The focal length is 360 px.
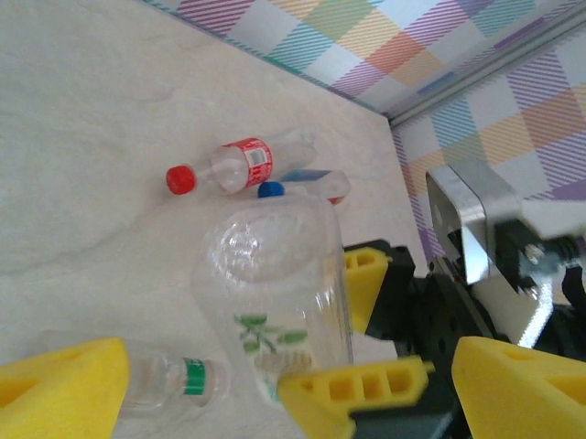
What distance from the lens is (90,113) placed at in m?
0.372

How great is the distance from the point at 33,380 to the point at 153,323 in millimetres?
302

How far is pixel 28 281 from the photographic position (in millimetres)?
293

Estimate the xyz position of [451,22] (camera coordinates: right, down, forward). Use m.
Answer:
(0.297, -0.360, 0.645)

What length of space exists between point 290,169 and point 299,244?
38.9cm

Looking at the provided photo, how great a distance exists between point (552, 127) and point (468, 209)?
2.446 feet

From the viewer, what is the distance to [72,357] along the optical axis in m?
0.078

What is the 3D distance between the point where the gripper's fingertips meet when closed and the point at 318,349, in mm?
53

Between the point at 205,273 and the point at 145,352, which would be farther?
the point at 145,352

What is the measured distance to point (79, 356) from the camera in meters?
0.078

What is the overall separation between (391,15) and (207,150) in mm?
403

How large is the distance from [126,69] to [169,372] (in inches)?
13.37

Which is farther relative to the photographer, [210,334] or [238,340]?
[210,334]

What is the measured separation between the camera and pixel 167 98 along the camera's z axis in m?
0.447

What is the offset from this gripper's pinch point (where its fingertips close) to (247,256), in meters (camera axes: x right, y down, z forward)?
(-0.015, -0.022, 0.036)

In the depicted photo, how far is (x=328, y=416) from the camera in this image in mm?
140

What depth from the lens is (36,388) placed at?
6.5 centimetres

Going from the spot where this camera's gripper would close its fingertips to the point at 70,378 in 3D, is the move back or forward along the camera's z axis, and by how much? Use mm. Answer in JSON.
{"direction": "back", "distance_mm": 23}

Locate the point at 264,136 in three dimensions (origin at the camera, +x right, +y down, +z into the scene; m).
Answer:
(-0.036, -0.128, 0.549)

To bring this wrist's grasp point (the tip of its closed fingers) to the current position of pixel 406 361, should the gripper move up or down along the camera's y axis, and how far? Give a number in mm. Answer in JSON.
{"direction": "down", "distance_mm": 23}

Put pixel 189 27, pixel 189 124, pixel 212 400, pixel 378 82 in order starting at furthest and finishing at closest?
pixel 378 82, pixel 189 27, pixel 189 124, pixel 212 400

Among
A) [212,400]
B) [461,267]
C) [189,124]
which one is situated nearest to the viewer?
[461,267]

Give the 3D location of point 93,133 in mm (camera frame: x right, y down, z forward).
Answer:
(-200, -90, 369)

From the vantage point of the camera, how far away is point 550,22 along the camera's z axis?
68.1cm

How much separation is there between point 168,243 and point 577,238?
13.80 inches

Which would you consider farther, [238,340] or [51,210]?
[51,210]

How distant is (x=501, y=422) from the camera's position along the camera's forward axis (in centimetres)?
7.4
